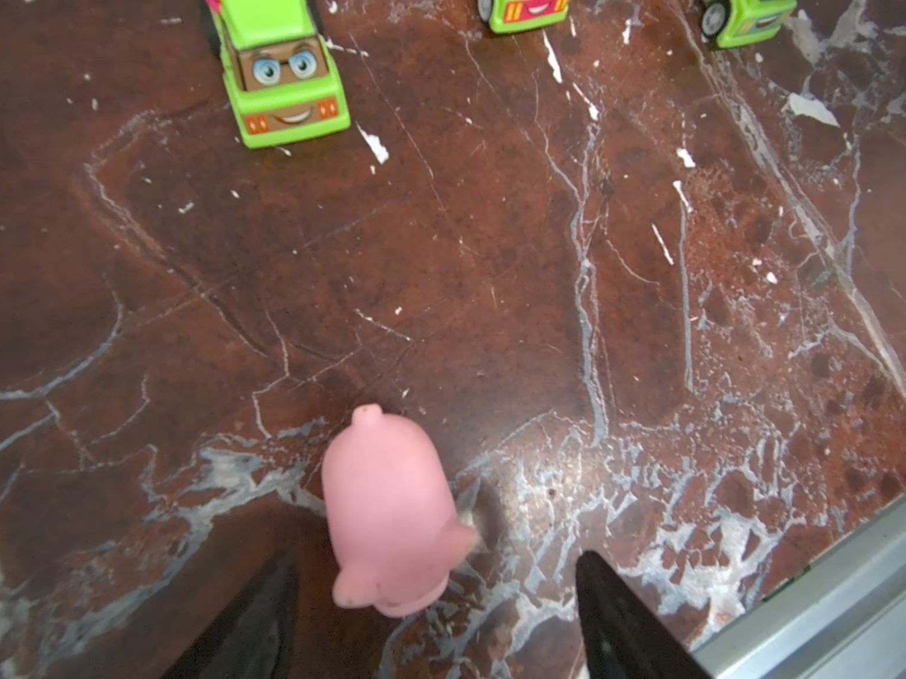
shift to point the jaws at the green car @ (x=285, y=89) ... left: 3.8 cm / up: 9.8 cm
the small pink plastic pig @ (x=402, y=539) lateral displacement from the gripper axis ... left: 0.8 cm
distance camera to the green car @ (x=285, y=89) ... 10.1 cm
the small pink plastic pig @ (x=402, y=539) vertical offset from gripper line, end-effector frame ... up: 1.2 cm
